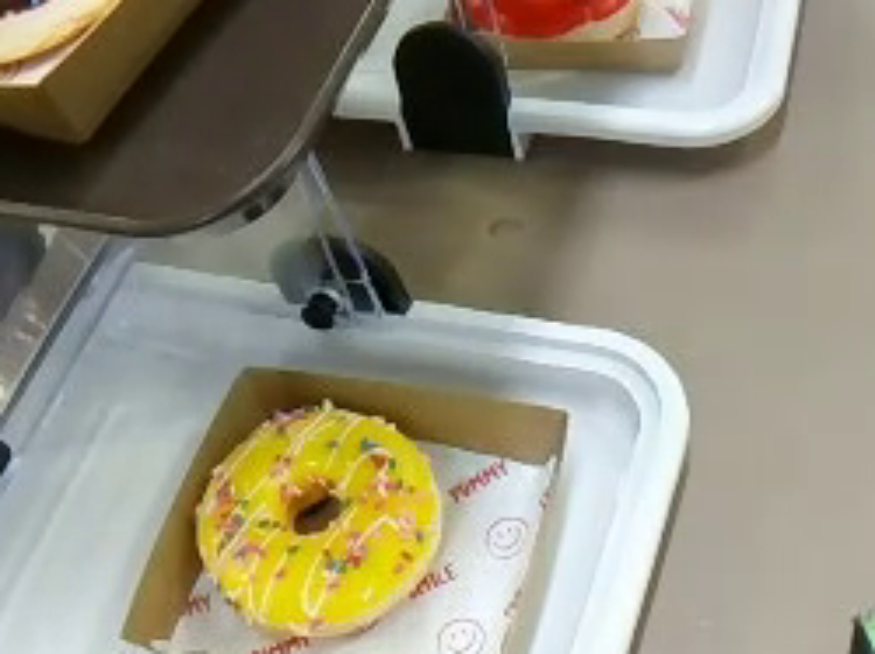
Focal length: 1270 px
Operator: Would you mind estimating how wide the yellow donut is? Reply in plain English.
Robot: The width of the yellow donut is 3.6 inches.
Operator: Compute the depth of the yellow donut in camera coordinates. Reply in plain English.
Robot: The yellow donut lies at roughly 18.7 inches from the camera.
